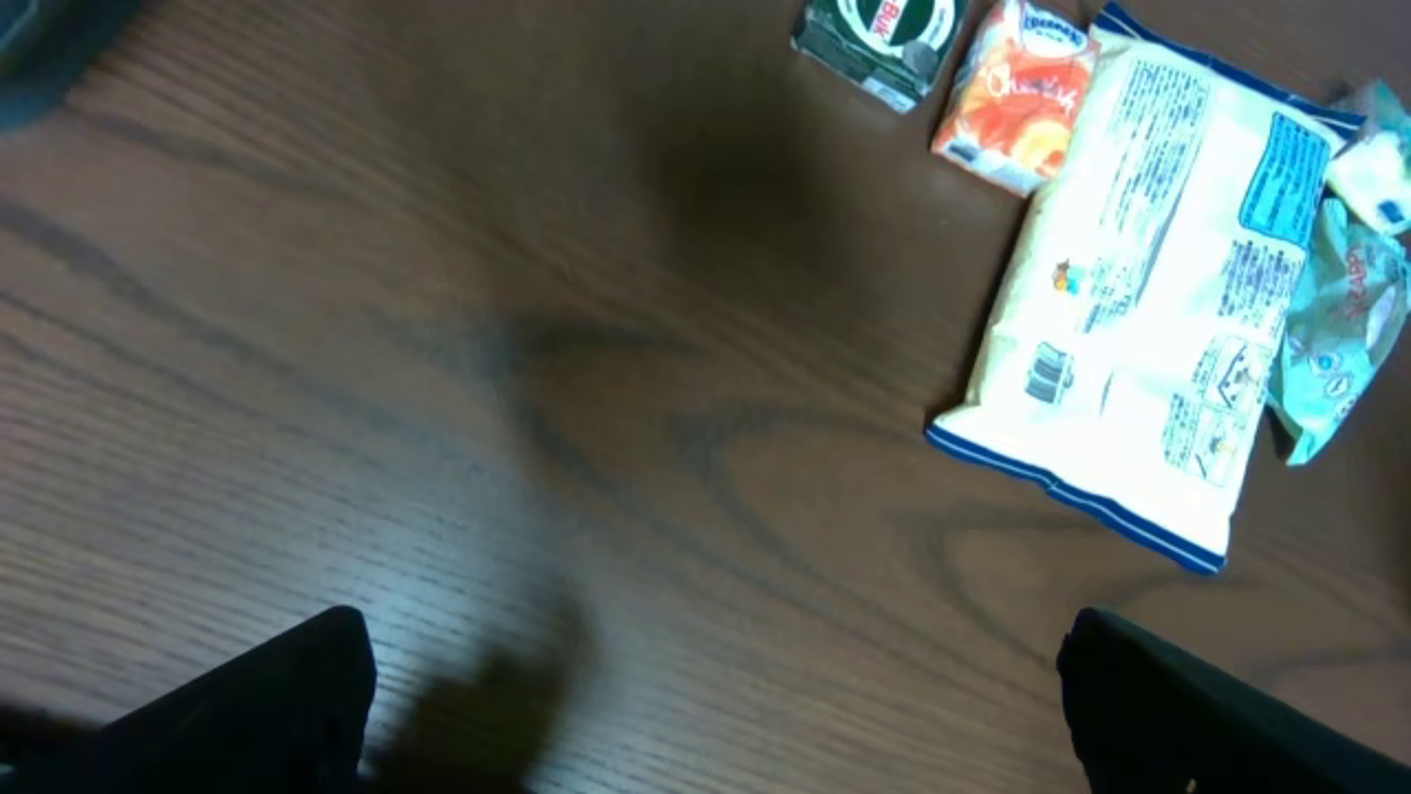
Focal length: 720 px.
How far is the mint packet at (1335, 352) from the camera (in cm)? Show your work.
Physical size ≈ 11.8 cm
Opposite edges: (1302, 463), (1373, 229)
Size in the image = √((1373 − 1302)² + (463 − 229)²) = 245 px
Distance = focal length × physical size / size in the image = 720 × 11.8 / 245 = 34.7 cm
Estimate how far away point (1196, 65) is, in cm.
31.5
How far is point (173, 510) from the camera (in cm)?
25.1
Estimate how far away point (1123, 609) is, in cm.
33.5
